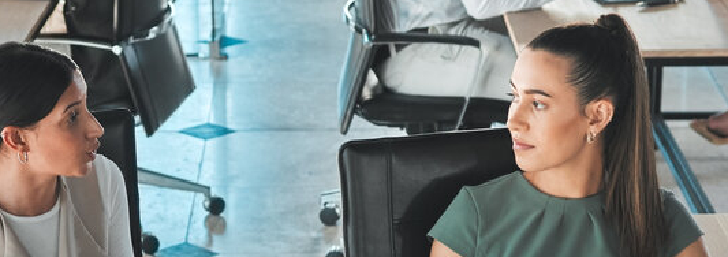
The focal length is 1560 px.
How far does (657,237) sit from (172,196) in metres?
2.69

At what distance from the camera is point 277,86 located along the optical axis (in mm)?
5950

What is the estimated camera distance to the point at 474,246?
2.27m

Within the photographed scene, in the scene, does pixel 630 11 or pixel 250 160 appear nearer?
pixel 630 11

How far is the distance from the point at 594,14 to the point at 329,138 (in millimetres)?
1435

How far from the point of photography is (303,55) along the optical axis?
639cm

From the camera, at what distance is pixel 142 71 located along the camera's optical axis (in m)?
4.24

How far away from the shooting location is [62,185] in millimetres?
2277

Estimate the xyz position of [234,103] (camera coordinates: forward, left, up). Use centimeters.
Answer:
(577, 48, 9)

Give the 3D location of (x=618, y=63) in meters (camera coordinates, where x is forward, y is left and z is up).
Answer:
(2.29, -0.37, 0.09)

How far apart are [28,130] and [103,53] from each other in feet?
6.92

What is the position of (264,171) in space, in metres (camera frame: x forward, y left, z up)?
(5.03, 0.32, -0.14)

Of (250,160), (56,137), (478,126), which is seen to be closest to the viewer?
(56,137)

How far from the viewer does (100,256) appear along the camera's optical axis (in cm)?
229

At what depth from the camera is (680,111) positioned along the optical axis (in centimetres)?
556

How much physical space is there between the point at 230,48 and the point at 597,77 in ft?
14.2

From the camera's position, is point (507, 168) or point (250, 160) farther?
point (250, 160)

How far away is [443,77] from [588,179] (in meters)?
1.79

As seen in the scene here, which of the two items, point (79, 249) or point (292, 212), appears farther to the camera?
point (292, 212)

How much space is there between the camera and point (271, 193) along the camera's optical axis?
15.9 ft

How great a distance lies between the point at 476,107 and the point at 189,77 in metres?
0.94

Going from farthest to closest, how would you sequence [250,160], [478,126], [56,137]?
[250,160]
[478,126]
[56,137]

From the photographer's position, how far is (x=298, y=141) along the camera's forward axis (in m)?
5.33
